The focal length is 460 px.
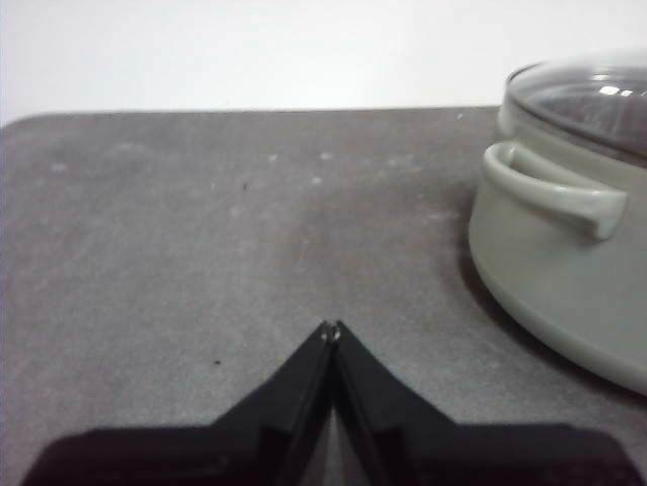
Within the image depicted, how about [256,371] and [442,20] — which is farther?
[442,20]

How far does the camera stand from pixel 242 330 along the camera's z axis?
0.299 m

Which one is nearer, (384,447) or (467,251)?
(384,447)

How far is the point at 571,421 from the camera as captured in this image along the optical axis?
0.798 feet

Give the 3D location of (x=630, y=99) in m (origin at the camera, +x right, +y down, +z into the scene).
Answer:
(0.228, -0.107, 0.340)

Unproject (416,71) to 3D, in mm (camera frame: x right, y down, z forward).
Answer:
(143, -262, 706)

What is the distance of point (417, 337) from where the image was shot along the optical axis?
0.968 feet

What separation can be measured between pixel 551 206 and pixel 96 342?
27.0 centimetres

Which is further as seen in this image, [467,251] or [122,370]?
[467,251]

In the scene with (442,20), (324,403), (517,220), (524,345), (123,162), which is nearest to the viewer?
(324,403)

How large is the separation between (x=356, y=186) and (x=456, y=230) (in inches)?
4.80

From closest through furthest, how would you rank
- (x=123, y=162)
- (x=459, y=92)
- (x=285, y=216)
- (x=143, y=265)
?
(x=143, y=265) < (x=285, y=216) < (x=123, y=162) < (x=459, y=92)

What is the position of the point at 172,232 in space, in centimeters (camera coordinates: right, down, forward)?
(-13.0, -0.9, 40.0)

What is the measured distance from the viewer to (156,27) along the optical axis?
642mm

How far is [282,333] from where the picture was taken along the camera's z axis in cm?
29.6

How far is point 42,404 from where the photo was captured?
0.822 ft

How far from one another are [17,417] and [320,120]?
1.728 feet

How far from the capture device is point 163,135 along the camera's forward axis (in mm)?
602

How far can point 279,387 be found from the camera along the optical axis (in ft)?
0.301

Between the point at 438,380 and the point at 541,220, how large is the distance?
0.349ft

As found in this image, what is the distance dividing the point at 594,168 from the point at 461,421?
142 millimetres

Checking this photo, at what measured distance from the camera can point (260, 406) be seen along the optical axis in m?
0.085

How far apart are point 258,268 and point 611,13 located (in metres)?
0.692
